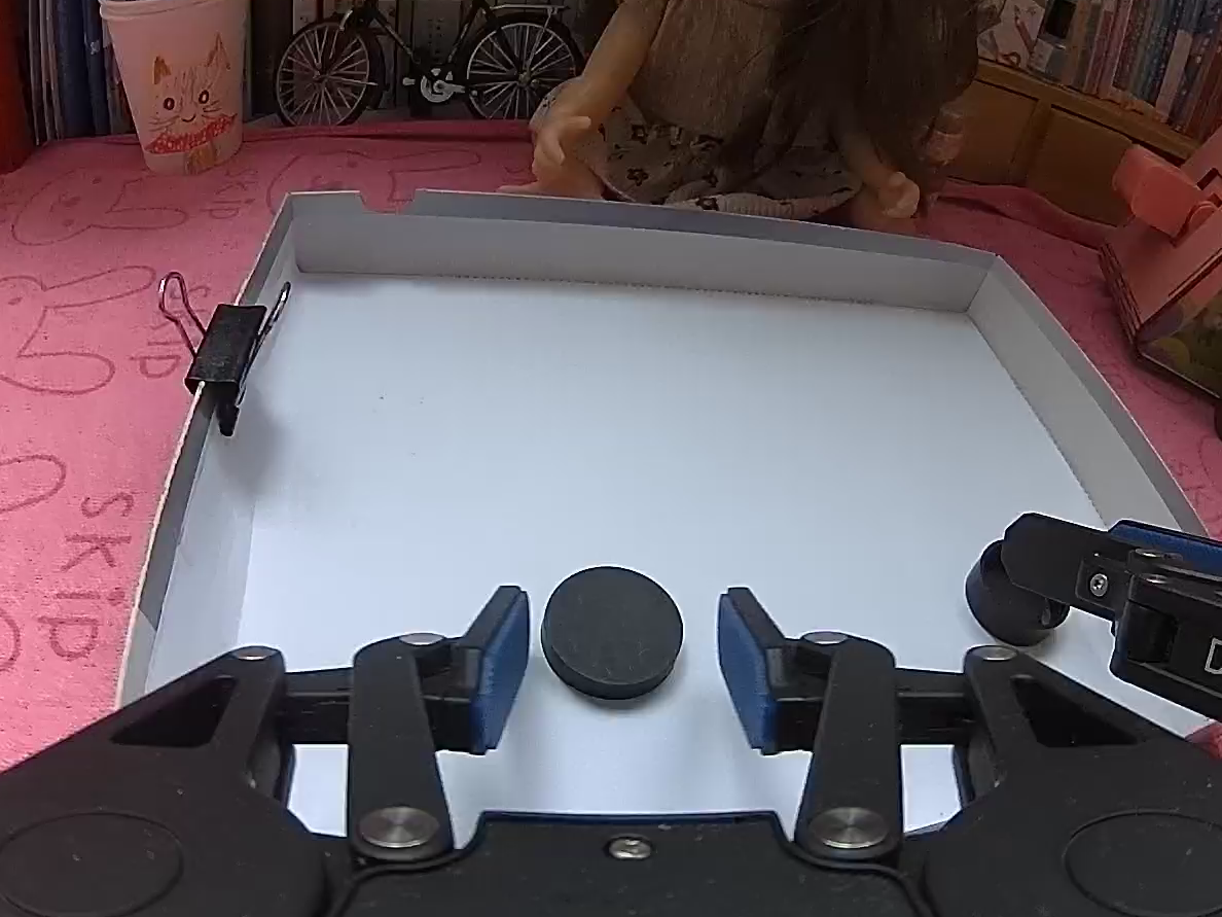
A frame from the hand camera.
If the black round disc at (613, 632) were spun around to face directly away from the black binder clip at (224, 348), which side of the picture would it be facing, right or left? right
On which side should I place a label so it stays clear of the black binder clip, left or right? right
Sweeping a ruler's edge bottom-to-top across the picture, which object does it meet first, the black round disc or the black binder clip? the black round disc
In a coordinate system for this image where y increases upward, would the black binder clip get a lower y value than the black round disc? no
